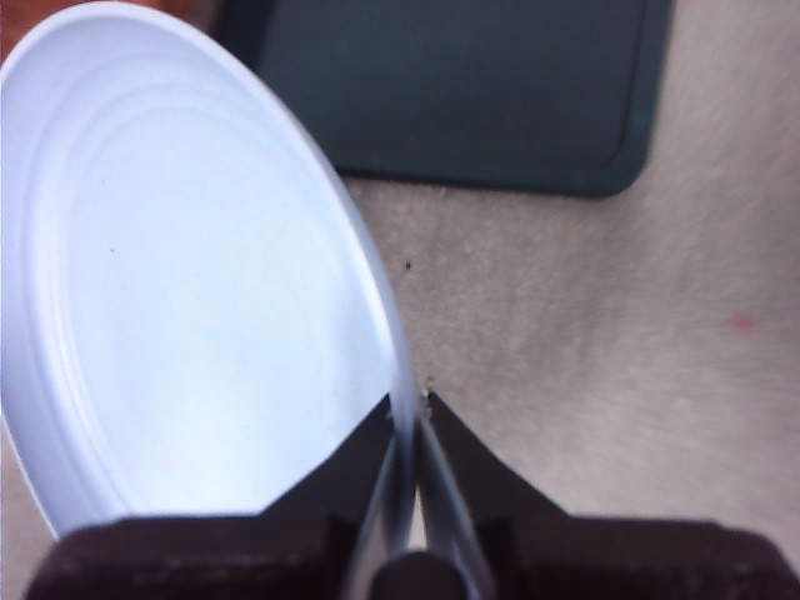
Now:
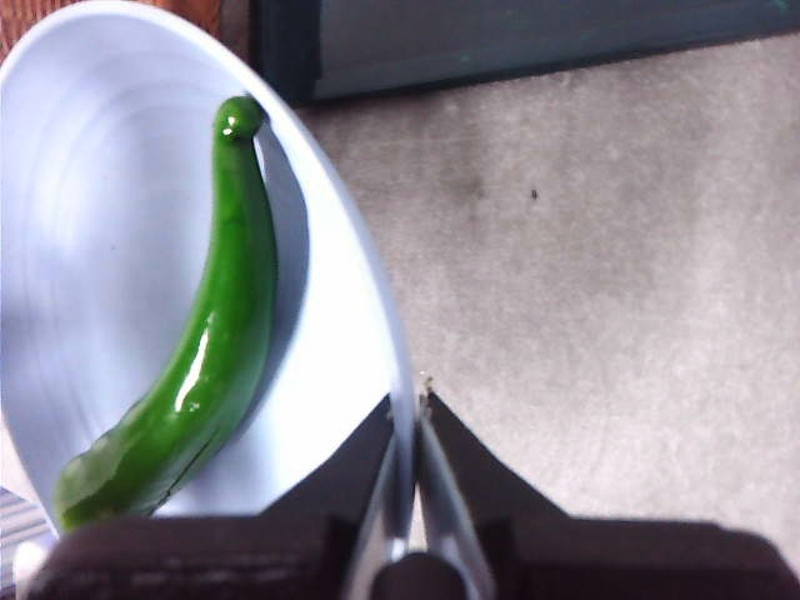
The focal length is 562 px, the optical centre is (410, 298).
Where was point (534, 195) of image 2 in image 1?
[408, 266]
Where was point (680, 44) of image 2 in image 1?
[518, 187]
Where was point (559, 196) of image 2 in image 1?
[426, 270]
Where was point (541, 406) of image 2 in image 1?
hidden
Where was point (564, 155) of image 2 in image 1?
[433, 242]
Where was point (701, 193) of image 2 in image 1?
[519, 285]
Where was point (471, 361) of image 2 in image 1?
hidden
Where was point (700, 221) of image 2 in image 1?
[516, 304]
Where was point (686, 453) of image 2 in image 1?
hidden
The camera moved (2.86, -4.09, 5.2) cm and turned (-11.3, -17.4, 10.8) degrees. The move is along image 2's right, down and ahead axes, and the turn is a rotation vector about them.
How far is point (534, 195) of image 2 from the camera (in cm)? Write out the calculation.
Same point in image 1: (408, 266)
Lens distortion: small
Corrected for the turn = (408, 266) rotated by (11.3, 17.4, -10.8) degrees = (569, 132)
Shift in y = 132 − 195 = -63 px
Pixels from centre = 132 − 298 = -166 px
Depth = (focal length × move down − pixels from centre × move ahead) / shift = (562 × (-4.09) − (-166) × 5.2) / (-63) = (-2298.58 − (-863.2)) / (-63) = -1435.38 / (-63) = 22.8 cm
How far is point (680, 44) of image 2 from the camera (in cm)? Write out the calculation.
Same point in image 1: (518, 187)
Lens distortion: small
Corrected for the turn = (518, 187) rotated by (11.3, 17.4, -10.8) degrees = (687, 5)
Shift in y = 5 − 44 = -39 px
Pixels from centre = 5 − 298 = -293 px
Depth = (focal length × move down − pixels from centre × move ahead) / shift = (562 × (-4.09) − (-293) × 5.2) / (-39) = (-2298.58 − (-1523.6)) / (-39) = -774.98 / (-39) = 19.9 cm
